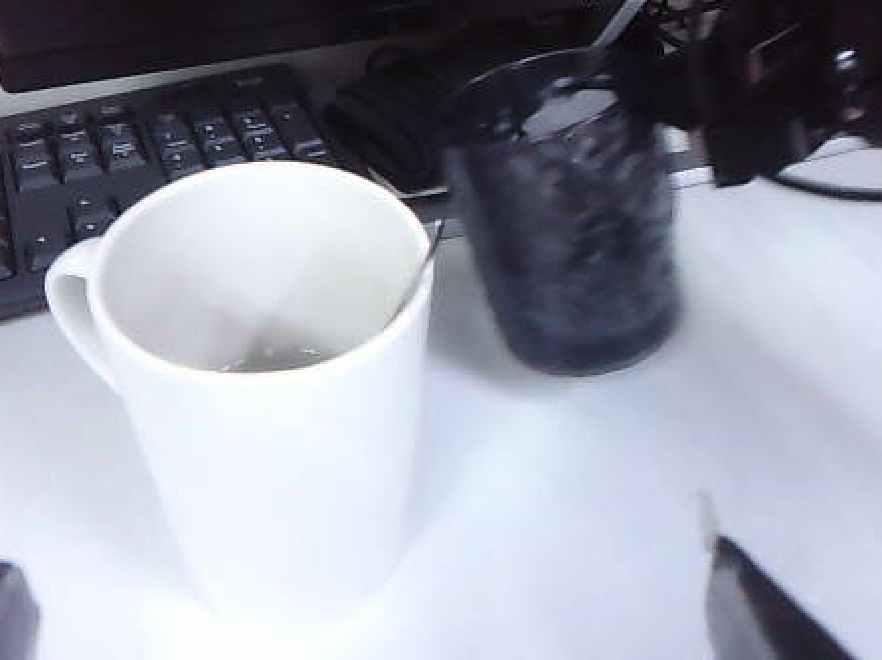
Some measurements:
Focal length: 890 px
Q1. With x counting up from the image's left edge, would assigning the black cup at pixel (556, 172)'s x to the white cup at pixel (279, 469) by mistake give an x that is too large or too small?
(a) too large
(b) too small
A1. a

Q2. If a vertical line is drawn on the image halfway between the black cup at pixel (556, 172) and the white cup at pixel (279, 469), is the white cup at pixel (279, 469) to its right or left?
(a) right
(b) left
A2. b

